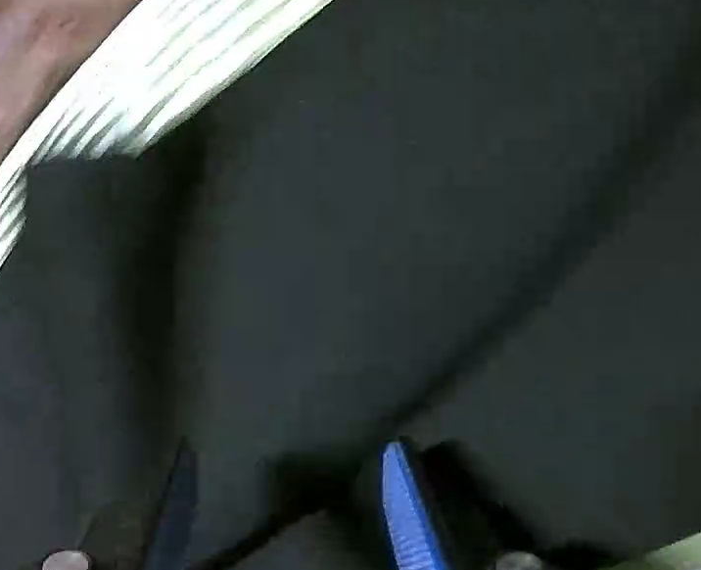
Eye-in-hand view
Distance (the point at (42, 73), the point at (264, 6)) (m) = 0.312
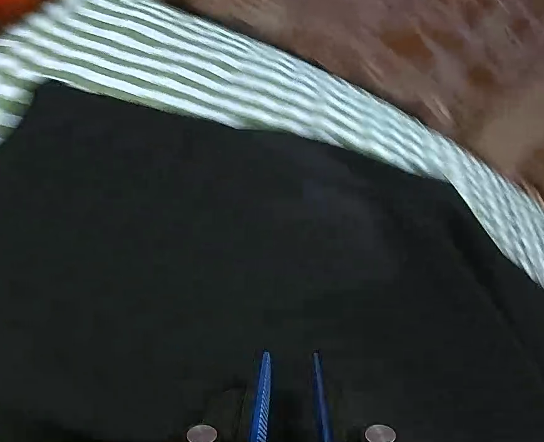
Distance (the point at (174, 131), the point at (65, 74)) (m) = 0.142
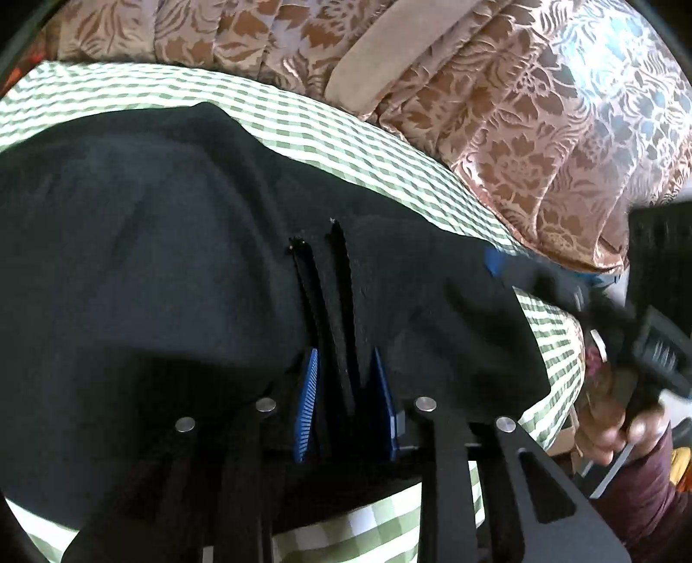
Distance (the point at (331, 112), the point at (424, 91)) (m) = 0.177
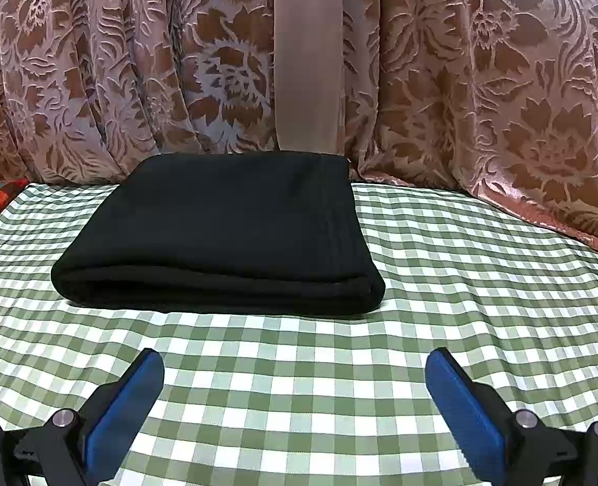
Distance (the point at (202, 33), the point at (74, 337)) (m) = 0.376
